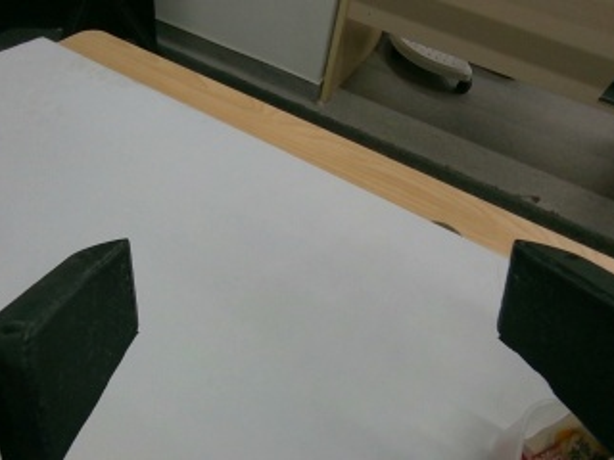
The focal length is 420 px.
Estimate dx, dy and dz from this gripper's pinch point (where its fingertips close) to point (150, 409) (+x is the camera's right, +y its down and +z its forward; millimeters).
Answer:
(-101, 108, 146)

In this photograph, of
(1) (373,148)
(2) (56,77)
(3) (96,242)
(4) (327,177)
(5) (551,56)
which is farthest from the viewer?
(1) (373,148)

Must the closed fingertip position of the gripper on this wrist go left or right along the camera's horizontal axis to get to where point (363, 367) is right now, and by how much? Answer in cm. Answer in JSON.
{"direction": "right", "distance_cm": 3.8}

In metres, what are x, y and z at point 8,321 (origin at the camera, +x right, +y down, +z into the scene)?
(-0.045, 0.014, 0.059)

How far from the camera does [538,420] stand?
0.258m

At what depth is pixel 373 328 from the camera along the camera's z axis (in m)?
0.322

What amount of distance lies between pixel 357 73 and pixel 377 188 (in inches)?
57.54

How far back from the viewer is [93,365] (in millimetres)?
74

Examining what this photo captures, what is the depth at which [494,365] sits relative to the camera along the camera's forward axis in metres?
0.321

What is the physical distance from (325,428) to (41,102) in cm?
42.7

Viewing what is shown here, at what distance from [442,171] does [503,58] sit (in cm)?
38.0

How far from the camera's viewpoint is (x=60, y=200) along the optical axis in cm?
35.1

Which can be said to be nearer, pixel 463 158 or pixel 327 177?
pixel 327 177

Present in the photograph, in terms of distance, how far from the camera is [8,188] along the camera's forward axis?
1.145 feet

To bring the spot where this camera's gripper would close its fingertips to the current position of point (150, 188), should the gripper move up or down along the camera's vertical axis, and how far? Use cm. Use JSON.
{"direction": "up", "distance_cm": 4.4}

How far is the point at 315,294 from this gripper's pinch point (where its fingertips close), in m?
0.225

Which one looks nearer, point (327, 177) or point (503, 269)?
point (503, 269)

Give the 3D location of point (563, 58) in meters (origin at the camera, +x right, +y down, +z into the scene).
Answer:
(0.700, -0.471, 1.179)

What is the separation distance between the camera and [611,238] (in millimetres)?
1366

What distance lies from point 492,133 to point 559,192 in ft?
1.088

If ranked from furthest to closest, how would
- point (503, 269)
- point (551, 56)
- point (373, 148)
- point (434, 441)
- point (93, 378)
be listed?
point (373, 148)
point (551, 56)
point (503, 269)
point (434, 441)
point (93, 378)

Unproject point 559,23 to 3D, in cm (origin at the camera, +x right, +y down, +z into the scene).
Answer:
(66.0, -54.2, 112.8)

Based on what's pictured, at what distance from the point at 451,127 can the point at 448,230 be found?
51.86 inches

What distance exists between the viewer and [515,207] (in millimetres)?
1386

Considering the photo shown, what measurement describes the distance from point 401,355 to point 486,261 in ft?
0.437

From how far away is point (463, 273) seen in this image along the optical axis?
373 mm

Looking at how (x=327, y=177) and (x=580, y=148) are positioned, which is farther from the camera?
(x=580, y=148)
